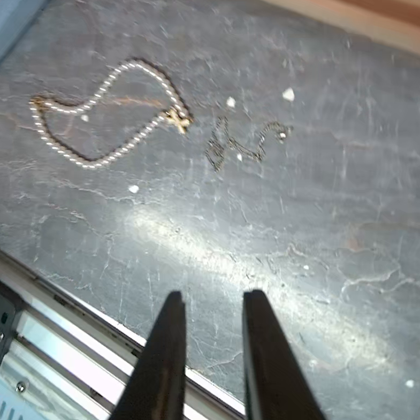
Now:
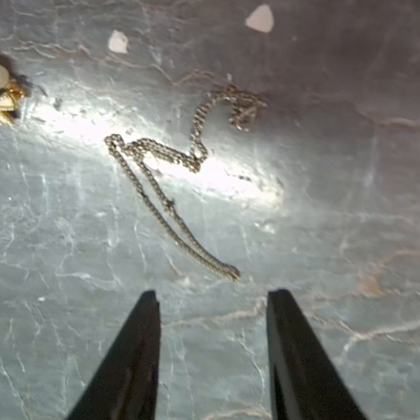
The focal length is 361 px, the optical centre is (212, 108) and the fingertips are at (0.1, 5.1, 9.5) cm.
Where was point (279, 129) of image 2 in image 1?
[297, 144]
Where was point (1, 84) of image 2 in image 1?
[185, 115]
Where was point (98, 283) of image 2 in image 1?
[206, 223]
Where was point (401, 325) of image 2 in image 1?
[375, 276]
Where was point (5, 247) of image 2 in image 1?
[167, 196]
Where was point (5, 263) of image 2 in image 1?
[164, 205]
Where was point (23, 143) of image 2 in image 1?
[186, 143]
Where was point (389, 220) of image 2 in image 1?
[357, 199]
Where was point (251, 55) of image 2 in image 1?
[285, 109]
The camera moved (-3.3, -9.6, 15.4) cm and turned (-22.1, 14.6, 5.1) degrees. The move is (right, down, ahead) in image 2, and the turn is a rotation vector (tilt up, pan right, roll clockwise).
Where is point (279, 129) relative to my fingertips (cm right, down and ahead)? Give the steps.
In image 1: (297, 144)
Lens distortion: small
With the camera's turn undone = (297, 144) rotated by (22.1, -14.6, -5.1) degrees = (200, -2)
Parallax in y = -2 − 129 = -131 px
Pixels from centre = -2 − 108 = -110 px
Depth = (focal length × move down − pixels from centre × move ahead) / parallax = (361 × (-9.6) − (-110) × 15.4) / (-131) = (-3465.6 − (-1694)) / (-131) = -1771.6 / (-131) = 13.5 cm
Right of the camera = (x − centre x) × depth / focal length = (279 − 212) × 13.5 / 361 = 2.5 cm
Down from the camera = (y − centre y) × depth / focal length = (129 − 108) × 13.5 / 361 = 0.8 cm
Offset = (right, down, depth) − fingertips = (2.5, 0.8, 13.5) − (0.1, 5.1, 9.5) = (2.4, -4.3, 4.0) cm
Between the fingers? no
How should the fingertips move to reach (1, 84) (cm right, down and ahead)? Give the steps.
In image 1: (185, 115)
Lens distortion: small
With the camera's turn undone = (185, 115) rotated by (22.1, -14.6, -5.1) degrees = (76, -28)
Parallax in y = -28 − 84 = -112 px
Pixels from centre = -28 − 108 = -136 px
Depth = (focal length × move down − pixels from centre × move ahead) / parallax = (361 × (-9.6) − (-136) × 15.4) / (-112) = (-3465.6 − (-2094.4)) / (-112) = -1371.2 / (-112) = 12.2 cm
Right of the camera = (x − centre x) × depth / focal length = (1 − 212) × 12.2 / 361 = -7.1 cm
Down from the camera = (y − centre y) × depth / focal length = (84 − 108) × 12.2 / 361 = -0.8 cm
Offset = (right, down, depth) − fingertips = (-7.1, -0.8, 12.2) − (0.1, 5.1, 9.5) = (-7.2, -5.9, 2.7) cm
Between the fingers? no
